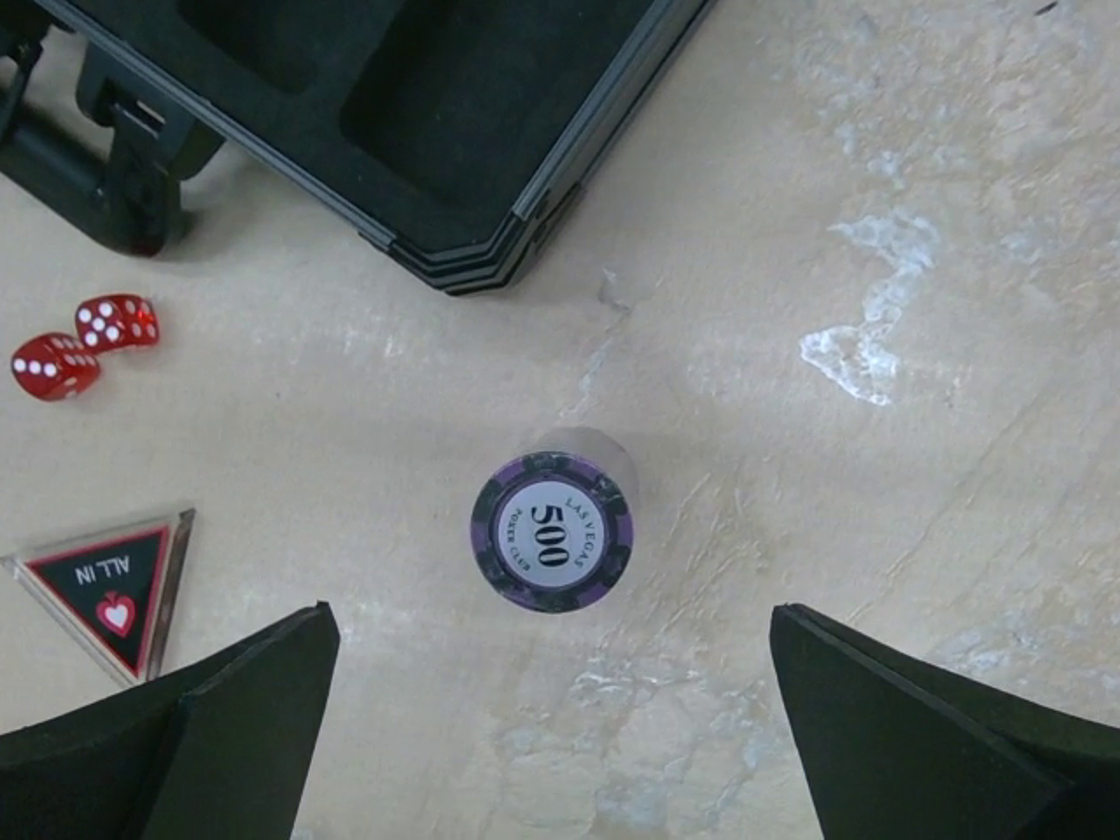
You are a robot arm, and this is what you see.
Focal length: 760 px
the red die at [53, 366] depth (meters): 0.245
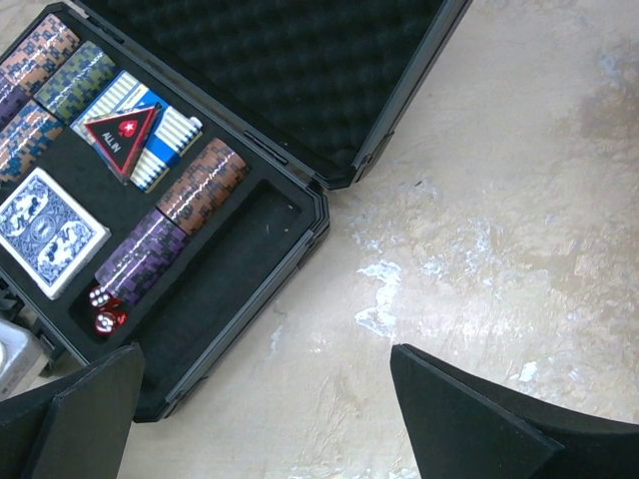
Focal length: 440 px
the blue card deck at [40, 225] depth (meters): 0.340
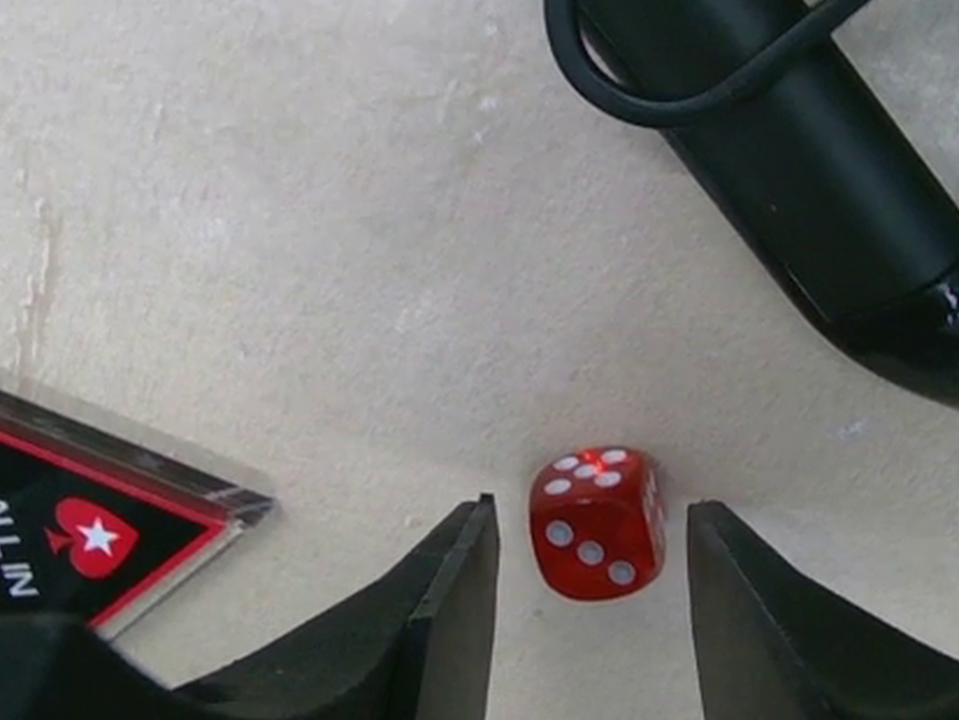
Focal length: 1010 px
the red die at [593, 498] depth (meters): 0.147
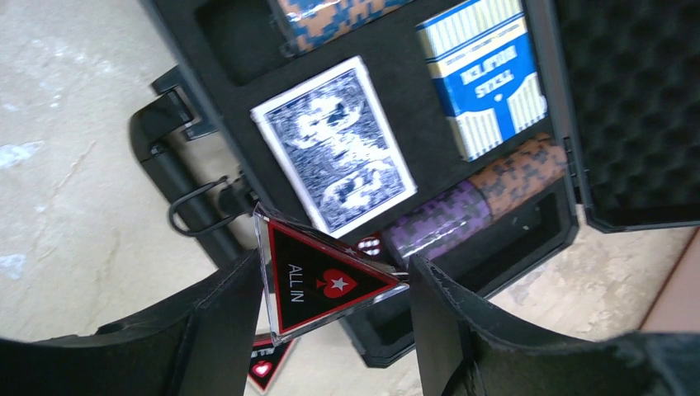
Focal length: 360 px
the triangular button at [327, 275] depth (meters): 0.144
